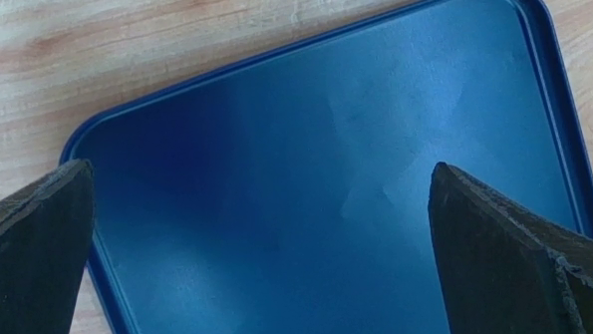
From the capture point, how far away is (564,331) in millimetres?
88

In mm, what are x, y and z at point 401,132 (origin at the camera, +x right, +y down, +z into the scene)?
(39, -14, 247)

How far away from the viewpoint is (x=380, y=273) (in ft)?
0.847

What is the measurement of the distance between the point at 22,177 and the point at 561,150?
0.670 ft

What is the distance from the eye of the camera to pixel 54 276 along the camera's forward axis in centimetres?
12.1

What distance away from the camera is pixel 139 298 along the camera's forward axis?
24.2 cm

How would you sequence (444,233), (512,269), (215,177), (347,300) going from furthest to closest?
(347,300)
(215,177)
(444,233)
(512,269)

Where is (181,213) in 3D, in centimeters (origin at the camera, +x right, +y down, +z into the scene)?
(-4.2, 1.7, 23.8)

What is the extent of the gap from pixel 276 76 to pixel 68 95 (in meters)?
0.074

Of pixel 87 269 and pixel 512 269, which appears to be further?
pixel 87 269

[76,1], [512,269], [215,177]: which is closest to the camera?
[512,269]

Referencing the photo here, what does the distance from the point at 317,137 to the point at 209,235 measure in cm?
5.4

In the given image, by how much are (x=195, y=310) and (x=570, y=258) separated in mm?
175

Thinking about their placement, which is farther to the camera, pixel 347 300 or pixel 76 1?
pixel 347 300

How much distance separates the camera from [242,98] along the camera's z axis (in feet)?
0.762

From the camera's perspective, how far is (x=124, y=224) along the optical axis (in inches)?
9.22

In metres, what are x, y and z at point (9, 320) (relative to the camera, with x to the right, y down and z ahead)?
(-0.045, 0.024, 0.101)

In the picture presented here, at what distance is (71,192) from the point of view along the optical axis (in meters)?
0.130

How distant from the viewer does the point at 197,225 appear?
24.0 centimetres

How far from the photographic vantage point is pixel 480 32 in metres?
0.244

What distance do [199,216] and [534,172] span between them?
0.132 metres

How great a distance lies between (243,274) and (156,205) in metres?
0.042

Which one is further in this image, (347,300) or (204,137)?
(347,300)
